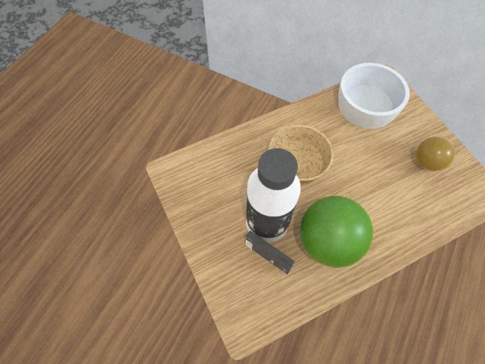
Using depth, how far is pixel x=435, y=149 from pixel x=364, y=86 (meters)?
0.127
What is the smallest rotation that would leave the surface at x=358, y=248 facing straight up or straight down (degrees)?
52
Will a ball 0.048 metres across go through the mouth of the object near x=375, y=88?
Yes.
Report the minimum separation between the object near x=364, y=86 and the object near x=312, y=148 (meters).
0.048
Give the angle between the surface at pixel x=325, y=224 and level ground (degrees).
30
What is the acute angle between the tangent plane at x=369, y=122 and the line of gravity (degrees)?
8
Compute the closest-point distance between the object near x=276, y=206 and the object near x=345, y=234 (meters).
0.009
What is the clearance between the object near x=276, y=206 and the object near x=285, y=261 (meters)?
0.005
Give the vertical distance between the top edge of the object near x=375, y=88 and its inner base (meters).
0.029
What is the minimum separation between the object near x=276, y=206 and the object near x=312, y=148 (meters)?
0.023
